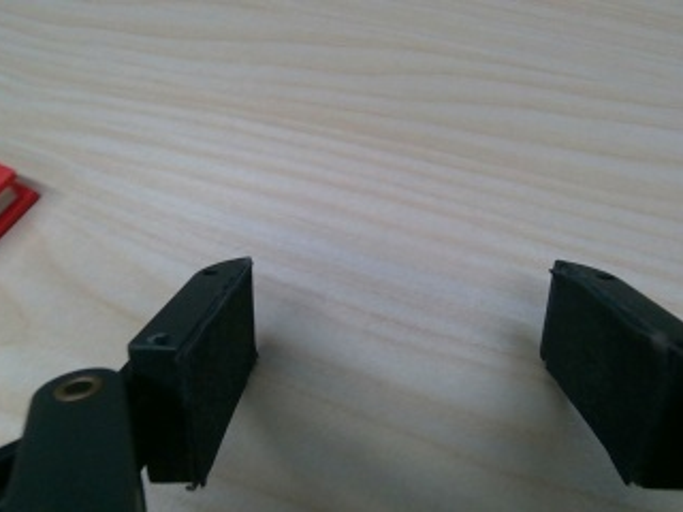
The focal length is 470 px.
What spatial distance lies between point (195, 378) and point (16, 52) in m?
0.162

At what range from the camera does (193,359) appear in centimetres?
6.4

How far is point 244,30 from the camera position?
0.167 m

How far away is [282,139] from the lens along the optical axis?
0.458 feet

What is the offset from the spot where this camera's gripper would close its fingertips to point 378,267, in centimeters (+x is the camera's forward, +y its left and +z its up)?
(0.4, 0.2, 0.4)

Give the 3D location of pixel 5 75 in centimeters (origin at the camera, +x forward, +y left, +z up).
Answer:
(15.7, 11.3, 6.1)

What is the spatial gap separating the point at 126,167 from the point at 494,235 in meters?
0.105

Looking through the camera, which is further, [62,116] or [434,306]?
[62,116]

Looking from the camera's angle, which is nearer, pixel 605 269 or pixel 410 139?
pixel 605 269

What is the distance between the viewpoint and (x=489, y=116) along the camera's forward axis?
14.3 centimetres

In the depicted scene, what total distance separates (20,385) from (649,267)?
0.151m

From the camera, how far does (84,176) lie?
0.134m

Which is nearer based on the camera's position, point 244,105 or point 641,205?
point 641,205

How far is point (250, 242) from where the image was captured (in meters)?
0.121

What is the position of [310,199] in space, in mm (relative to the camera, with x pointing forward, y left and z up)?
(128, 8, 16)

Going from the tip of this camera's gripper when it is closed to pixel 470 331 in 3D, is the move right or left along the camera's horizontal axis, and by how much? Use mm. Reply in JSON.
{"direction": "right", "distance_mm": 18}

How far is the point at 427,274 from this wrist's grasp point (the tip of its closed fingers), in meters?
0.010

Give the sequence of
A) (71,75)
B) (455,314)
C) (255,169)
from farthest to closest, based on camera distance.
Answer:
(71,75) → (255,169) → (455,314)

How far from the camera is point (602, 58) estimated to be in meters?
0.155

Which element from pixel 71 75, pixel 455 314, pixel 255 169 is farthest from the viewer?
pixel 71 75

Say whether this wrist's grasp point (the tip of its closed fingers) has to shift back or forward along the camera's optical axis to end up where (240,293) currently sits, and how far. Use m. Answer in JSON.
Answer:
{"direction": "back", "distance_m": 0.030}

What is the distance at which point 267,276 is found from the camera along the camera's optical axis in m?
0.116

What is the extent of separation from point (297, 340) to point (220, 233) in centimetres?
3.7

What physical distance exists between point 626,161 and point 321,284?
9.6 centimetres

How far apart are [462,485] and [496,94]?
115 millimetres

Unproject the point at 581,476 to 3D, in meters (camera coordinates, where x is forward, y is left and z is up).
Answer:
(0.091, -0.048, -0.044)

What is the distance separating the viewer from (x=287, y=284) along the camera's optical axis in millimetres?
115
